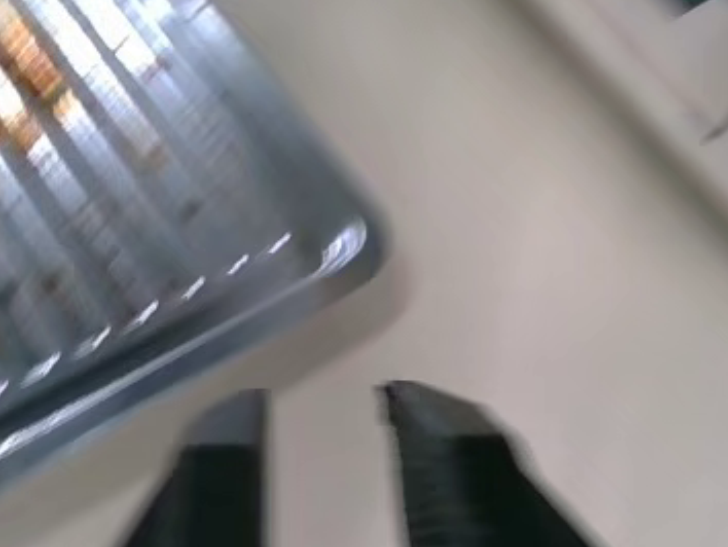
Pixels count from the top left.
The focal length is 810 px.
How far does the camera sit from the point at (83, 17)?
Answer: 9.0 inches
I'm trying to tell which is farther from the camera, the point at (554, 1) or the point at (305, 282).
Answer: The point at (554, 1)
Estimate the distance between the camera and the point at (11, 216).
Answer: 7.6 inches
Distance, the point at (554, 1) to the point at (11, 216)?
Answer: 6.0 inches
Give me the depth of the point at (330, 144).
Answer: 8.5 inches
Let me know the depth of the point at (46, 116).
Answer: 8.3 inches
